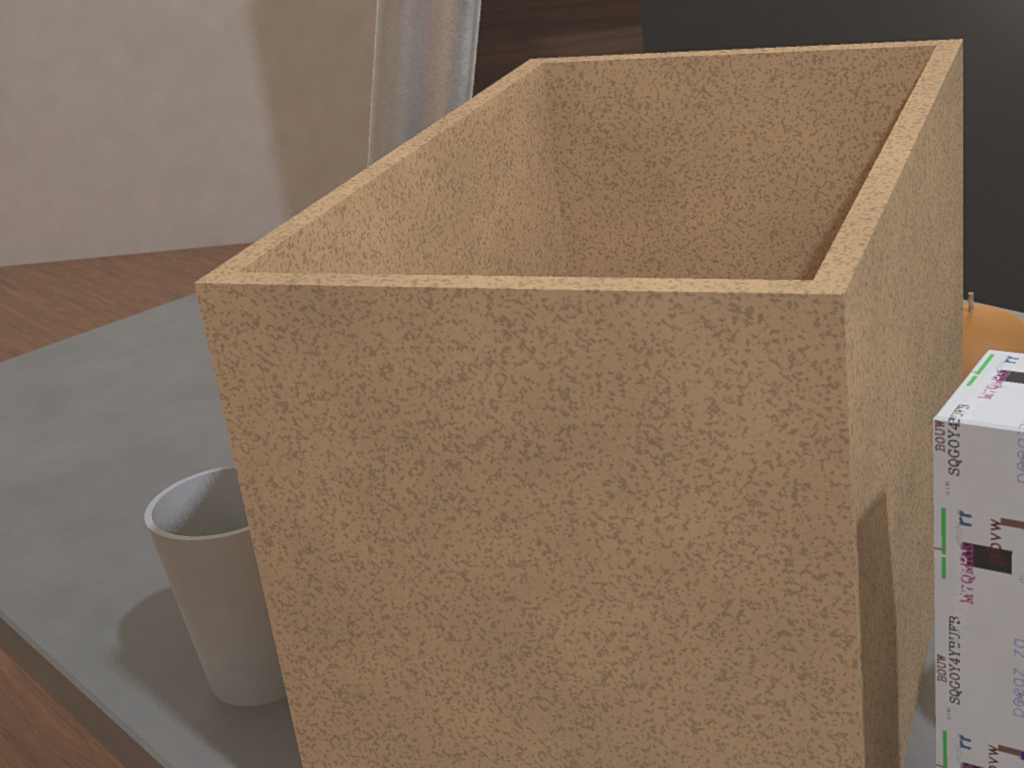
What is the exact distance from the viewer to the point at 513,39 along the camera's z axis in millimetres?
2015

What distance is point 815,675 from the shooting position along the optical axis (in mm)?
434

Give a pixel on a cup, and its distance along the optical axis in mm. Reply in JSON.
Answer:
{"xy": [218, 584], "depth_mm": 593}

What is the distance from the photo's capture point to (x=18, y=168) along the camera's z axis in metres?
3.31

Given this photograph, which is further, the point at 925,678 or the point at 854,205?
the point at 925,678

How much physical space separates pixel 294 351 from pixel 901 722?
0.846ft

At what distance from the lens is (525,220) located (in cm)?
68.2

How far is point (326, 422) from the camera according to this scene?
0.46m

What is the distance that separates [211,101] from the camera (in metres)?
3.22

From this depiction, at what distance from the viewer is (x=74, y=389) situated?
986 millimetres

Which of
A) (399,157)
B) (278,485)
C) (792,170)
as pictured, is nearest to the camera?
(278,485)

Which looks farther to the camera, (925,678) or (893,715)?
(925,678)

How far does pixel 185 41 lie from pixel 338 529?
287.5cm

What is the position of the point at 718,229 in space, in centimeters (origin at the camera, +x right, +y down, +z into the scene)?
(9.8, -7.3, 69.8)

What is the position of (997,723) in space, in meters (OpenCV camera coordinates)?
(0.134, 0.094, 0.404)

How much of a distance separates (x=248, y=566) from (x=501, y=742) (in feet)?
0.50

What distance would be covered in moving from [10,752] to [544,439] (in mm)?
1414

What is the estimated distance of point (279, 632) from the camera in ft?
1.66
